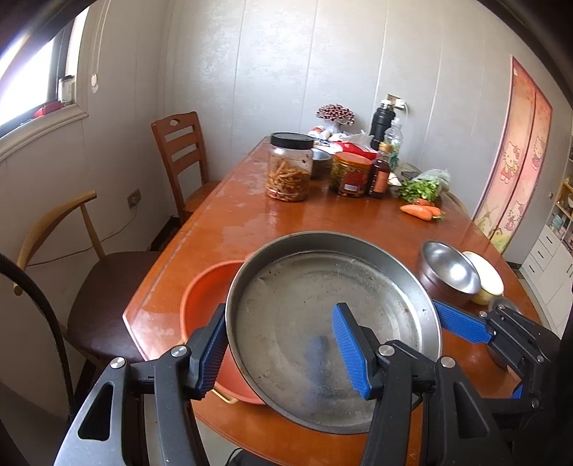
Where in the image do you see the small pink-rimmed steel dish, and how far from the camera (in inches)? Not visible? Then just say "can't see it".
can't see it
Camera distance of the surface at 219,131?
Maybe 44.8 inches.
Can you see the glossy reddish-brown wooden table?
yes
